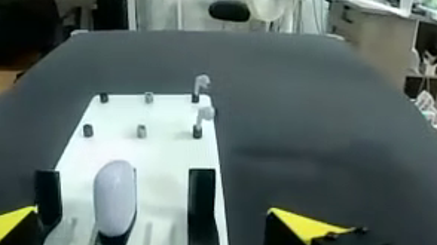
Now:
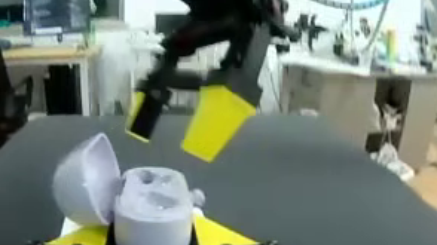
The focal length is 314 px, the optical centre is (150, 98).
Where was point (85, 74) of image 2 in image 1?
[132, 4]
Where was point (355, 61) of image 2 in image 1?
[397, 3]
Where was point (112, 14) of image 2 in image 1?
out of view
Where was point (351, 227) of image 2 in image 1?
[347, 126]
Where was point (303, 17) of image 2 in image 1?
out of view
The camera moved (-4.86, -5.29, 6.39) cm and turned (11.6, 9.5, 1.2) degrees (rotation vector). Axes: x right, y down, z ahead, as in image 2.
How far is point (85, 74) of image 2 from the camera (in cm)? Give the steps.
In image 1: (132, 4)
Lens distortion: small
Corrected for the turn = (132, 4) rotated by (-11.6, -9.5, -1.2) degrees = (79, 70)
Disparity in x = 79 - 85 = -6 px, too small to triangulate
Depth by eye ~ 214.8 cm
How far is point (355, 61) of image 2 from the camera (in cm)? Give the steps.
In image 1: (397, 3)
Lens distortion: too large to triangulate
Depth by eye ~ 156.2 cm
